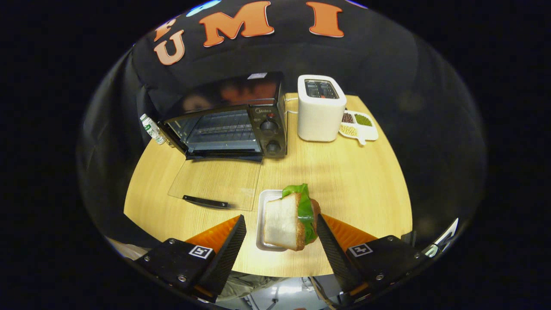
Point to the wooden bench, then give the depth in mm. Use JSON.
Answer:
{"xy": [344, 181], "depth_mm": 324}

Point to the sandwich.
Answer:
(291, 221)

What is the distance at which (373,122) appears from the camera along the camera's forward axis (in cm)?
42.0

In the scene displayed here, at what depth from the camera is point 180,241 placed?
0.065 metres

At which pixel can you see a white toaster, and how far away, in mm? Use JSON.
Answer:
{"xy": [320, 114], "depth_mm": 307}

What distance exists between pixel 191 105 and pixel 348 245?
39.3 cm

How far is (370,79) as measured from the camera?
48.7 cm

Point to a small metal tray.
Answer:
[263, 202]

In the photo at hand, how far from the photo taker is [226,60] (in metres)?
0.467

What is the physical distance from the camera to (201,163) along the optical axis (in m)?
0.395

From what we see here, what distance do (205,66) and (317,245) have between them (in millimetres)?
925

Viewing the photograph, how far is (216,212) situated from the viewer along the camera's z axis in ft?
1.007

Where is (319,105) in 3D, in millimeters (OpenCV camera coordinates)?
(89, -141, 285)

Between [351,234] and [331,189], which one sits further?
[331,189]

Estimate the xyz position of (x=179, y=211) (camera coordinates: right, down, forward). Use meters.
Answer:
(-0.291, 0.169, 0.311)

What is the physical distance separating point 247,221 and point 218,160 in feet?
0.719

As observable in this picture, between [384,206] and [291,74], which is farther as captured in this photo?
[291,74]

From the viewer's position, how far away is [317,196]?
0.311 metres

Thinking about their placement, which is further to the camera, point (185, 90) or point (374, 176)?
point (185, 90)

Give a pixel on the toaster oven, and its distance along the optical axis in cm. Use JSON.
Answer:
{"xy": [232, 120], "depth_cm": 42.6}

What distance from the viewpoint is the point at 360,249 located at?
0.061 meters

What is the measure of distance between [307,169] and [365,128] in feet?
0.883
